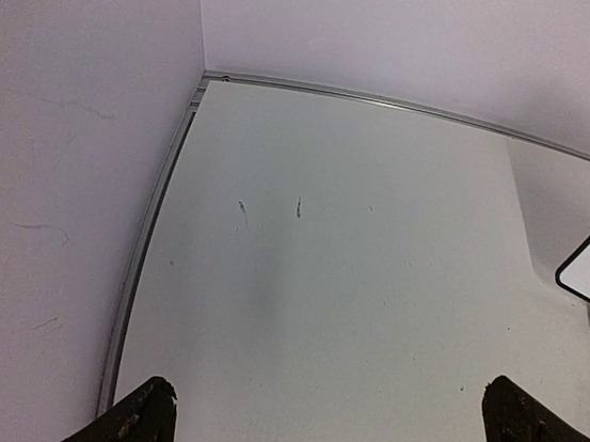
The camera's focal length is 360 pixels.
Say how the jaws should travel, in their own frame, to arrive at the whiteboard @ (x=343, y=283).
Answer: right: 1.0 cm / down: 13.4 cm / forward: 24.1 cm
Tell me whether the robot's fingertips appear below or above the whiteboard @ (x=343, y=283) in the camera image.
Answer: below
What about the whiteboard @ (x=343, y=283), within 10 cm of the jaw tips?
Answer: no
